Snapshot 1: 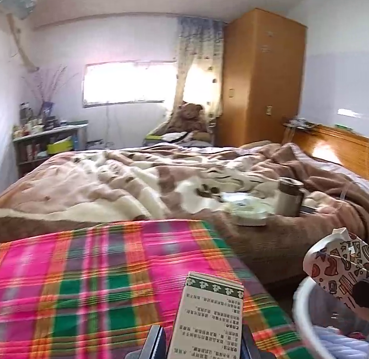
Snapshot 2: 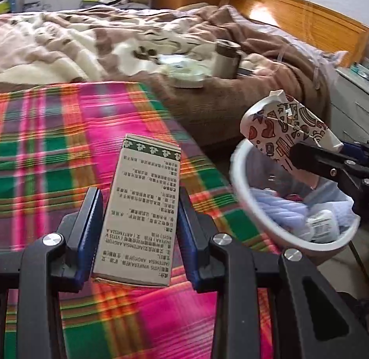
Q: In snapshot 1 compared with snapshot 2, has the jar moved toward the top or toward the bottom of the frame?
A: toward the bottom
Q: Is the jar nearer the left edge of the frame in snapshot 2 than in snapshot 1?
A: yes
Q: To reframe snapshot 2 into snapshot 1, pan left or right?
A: left
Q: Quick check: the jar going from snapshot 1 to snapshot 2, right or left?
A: left
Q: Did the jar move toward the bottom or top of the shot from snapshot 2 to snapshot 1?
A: bottom
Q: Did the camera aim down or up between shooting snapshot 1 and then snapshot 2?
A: down
